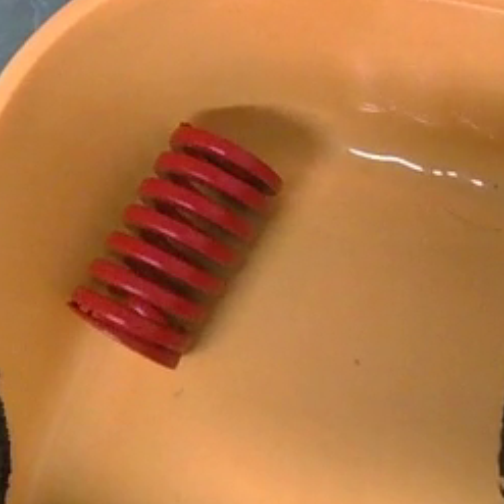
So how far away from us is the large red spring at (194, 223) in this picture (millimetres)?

It's 181 millimetres away.

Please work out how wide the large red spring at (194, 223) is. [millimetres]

Roughly 28 millimetres.

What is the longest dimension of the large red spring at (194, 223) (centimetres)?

5.0 centimetres.

